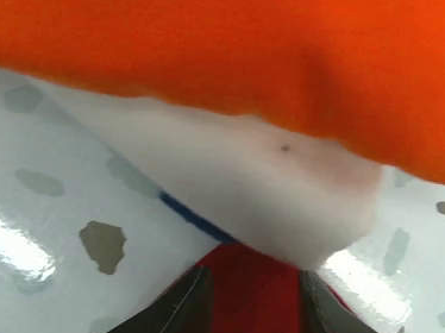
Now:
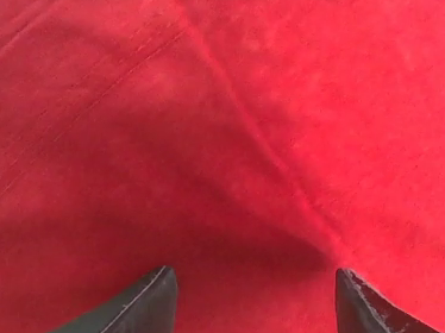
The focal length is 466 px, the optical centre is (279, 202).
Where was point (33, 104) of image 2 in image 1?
out of view
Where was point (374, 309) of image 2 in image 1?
on the gripper
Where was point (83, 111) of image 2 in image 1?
out of view
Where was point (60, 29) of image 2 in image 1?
out of view
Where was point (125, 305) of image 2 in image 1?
on the gripper
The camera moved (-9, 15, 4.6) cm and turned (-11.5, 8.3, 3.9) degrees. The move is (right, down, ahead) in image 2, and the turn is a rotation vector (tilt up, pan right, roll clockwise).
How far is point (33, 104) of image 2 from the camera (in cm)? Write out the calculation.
Same point in image 1: out of view, so can't triangulate
Estimated depth ≈ 12.4 cm
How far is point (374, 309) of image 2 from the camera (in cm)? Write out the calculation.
Same point in image 1: it moves with the camera, so can't triangulate
Estimated depth ≈ 10.5 cm
